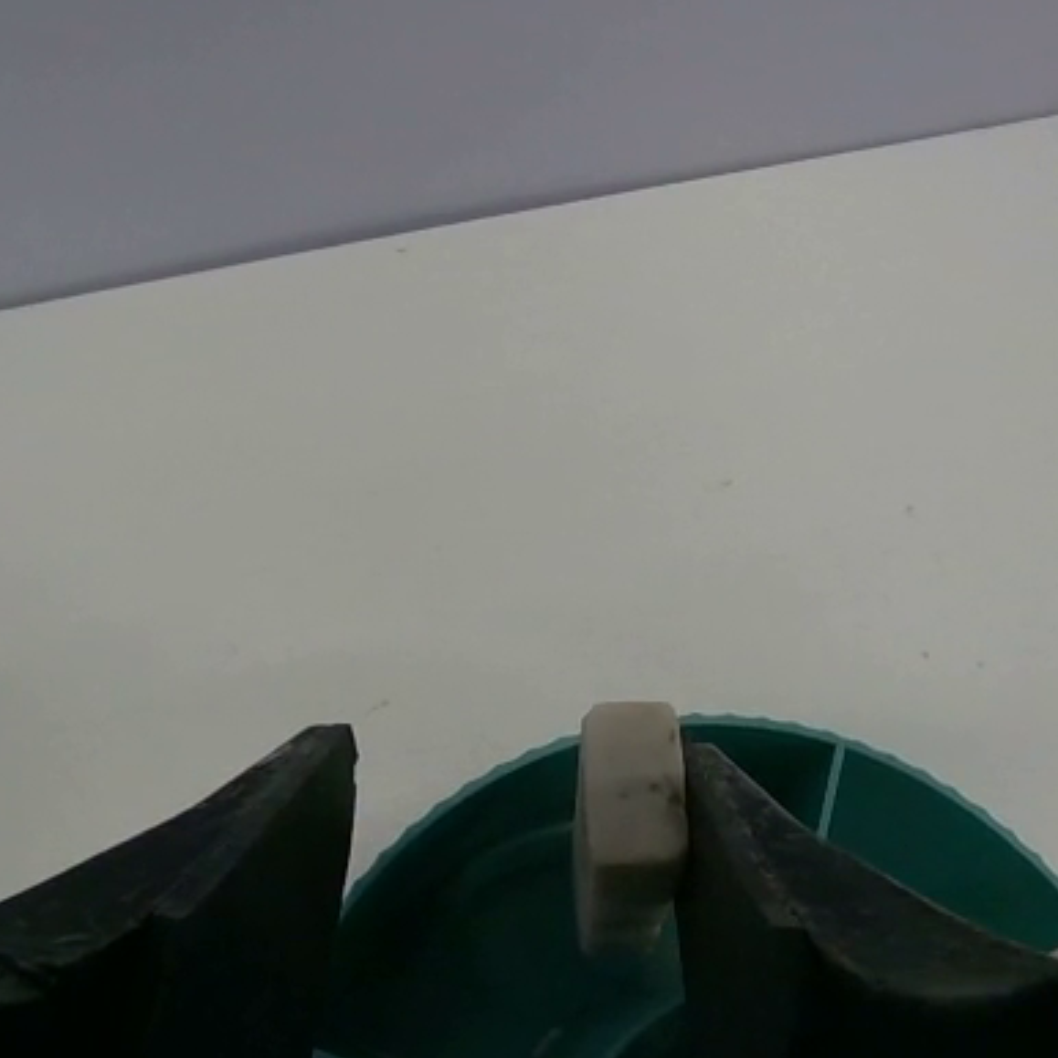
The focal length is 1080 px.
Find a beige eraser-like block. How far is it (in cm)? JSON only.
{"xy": [629, 823], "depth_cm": 12.5}
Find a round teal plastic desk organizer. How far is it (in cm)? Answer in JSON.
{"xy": [453, 1031], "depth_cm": 19.1}
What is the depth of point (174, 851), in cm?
9.9
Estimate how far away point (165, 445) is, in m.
0.300
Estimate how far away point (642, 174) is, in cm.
34.7
